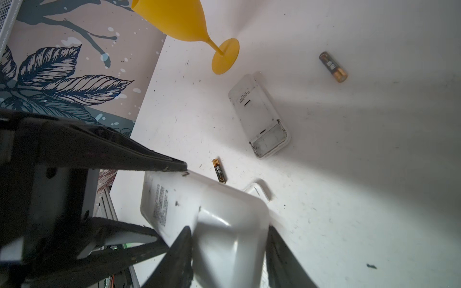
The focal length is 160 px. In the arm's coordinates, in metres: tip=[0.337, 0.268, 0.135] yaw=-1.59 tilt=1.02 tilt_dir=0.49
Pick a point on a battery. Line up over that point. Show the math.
Battery: pixel (336, 71)
Spot straight below the gripper: (228, 233)
Offset right in the image: about 0.074 m
Offset up in the image: about 0.148 m
Image right, in the arm's axes = (cos(yaw), sin(yaw)) = (cos(-1.59), sin(-1.59)) = (-0.019, -1.000)
Image up, in the arm's axes = (-sin(yaw), cos(yaw)) = (1.000, -0.019)
Move = offset right * image right + offset up * image up = 0.074 * (-0.019, -1.000) + 0.148 * (1.000, -0.019) = (0.147, -0.077) m
Goal = tip + move = (0.337, 0.268) + (0.147, -0.077) = (0.484, 0.191) m
Distance to move = sqrt(0.147^2 + (-0.077)^2) = 0.166 m
Already lined up (within 0.02 m)? 0.166 >= 0.02, so no
